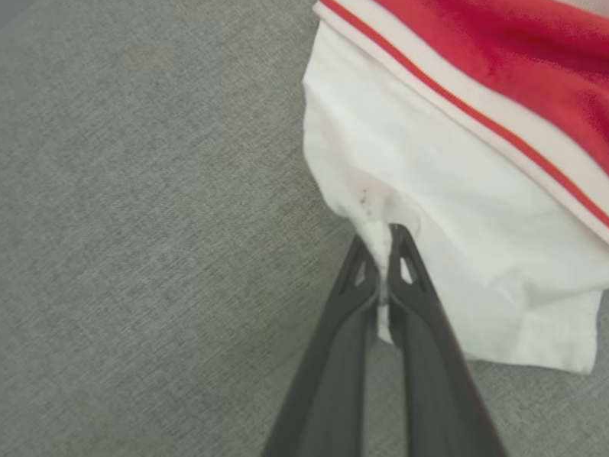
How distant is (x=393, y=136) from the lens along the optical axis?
0.134m

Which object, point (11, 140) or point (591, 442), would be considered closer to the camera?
point (591, 442)

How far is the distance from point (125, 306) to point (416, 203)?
0.118m

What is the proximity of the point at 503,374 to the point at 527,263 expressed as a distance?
43mm

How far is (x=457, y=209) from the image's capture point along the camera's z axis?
0.420 feet

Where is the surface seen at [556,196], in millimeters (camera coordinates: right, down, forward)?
(87, -11, 116)

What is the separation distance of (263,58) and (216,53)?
0.021m

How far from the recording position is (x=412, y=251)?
0.303ft

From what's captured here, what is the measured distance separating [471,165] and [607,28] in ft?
0.210

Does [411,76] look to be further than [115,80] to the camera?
No

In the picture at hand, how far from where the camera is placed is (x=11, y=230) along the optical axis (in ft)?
0.564

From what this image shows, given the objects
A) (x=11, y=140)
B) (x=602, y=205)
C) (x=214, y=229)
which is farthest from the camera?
(x=11, y=140)

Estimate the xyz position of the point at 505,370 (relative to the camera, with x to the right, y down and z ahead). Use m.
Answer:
(0.074, 0.053, 0.130)

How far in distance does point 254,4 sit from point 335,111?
0.227 feet

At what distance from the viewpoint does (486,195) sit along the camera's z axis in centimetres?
12.5

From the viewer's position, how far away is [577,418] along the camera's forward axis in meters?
0.125

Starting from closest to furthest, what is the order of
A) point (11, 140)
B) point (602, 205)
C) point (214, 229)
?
point (602, 205), point (214, 229), point (11, 140)

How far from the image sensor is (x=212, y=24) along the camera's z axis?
16.5 centimetres

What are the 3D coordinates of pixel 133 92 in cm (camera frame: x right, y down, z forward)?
(-7.2, -5.8, 16.8)

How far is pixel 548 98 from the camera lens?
0.382ft

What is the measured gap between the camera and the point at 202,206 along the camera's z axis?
155 mm

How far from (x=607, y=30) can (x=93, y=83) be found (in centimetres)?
20.4
